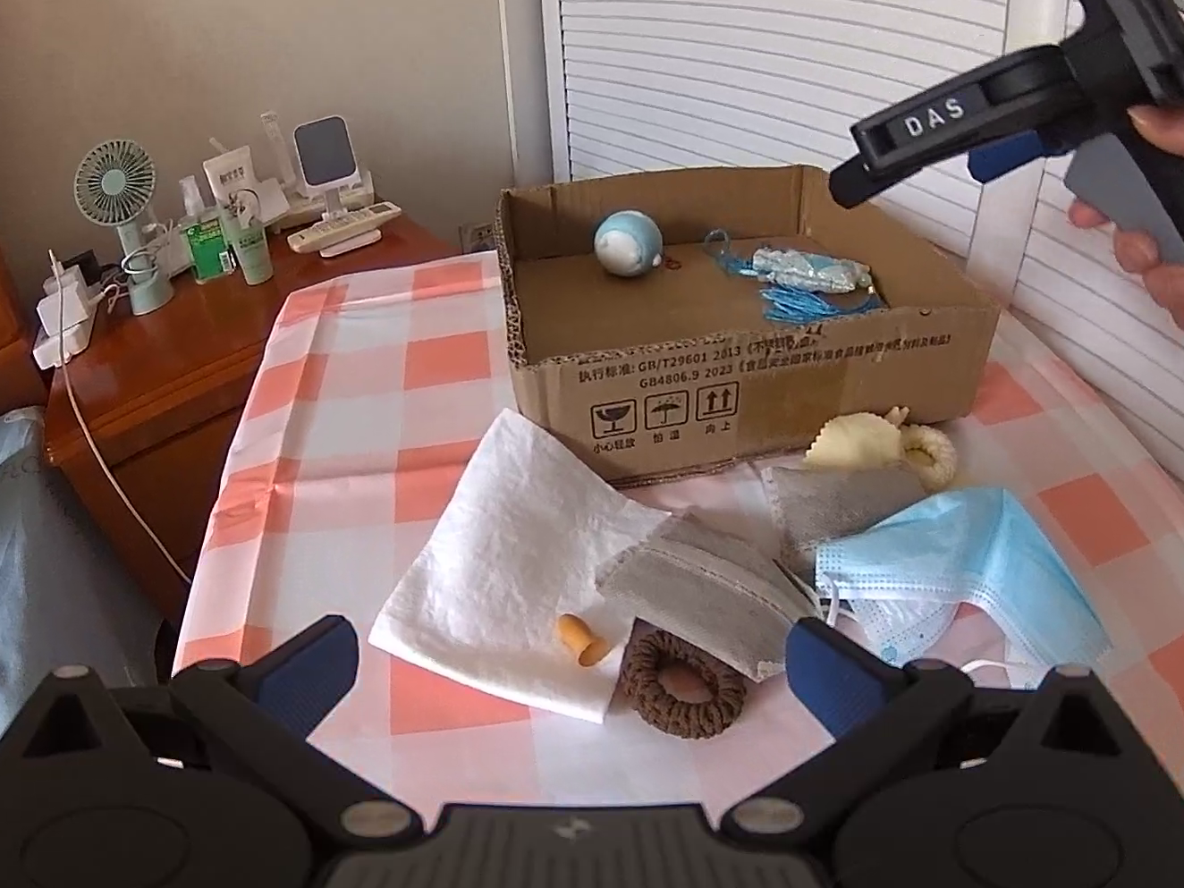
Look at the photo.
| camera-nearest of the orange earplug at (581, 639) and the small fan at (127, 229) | orange earplug |
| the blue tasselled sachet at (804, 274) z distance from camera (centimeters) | 40 |
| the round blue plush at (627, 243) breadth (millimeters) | 47 |
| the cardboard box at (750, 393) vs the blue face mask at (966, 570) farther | cardboard box |
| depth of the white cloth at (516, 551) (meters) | 0.27 |
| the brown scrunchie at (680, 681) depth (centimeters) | 24 |
